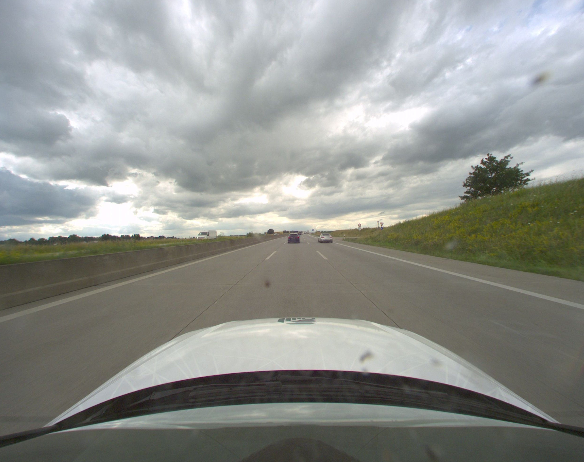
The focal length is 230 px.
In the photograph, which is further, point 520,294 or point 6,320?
point 520,294

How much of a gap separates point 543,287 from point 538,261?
23.9 feet

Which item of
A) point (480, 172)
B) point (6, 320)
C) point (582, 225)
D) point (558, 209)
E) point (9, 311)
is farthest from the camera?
point (480, 172)

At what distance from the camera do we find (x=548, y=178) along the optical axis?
19285 millimetres

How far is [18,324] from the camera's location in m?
4.04

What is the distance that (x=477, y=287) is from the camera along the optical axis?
6.07 m

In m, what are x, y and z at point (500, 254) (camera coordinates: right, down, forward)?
(11.98, 1.34, 13.11)

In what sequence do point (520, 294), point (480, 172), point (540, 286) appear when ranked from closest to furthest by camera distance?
point (520, 294) < point (540, 286) < point (480, 172)

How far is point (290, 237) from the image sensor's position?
3152 cm

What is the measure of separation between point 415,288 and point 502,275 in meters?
4.21

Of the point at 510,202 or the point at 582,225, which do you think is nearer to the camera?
the point at 582,225

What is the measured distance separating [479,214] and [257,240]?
27.5 meters

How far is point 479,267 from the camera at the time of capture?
945cm

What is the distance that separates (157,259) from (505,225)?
21.8 metres

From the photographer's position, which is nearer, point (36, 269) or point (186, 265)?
point (36, 269)

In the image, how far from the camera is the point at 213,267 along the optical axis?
417 inches

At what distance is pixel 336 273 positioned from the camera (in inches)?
337

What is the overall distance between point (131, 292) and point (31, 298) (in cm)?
194

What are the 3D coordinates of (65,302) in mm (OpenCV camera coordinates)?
(-5219, 1636, 5303)

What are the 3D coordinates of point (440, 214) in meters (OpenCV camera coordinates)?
(18.12, -1.93, 27.79)

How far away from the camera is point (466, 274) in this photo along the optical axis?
802 cm

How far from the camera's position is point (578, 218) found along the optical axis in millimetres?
11883

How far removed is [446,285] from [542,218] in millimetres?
14259
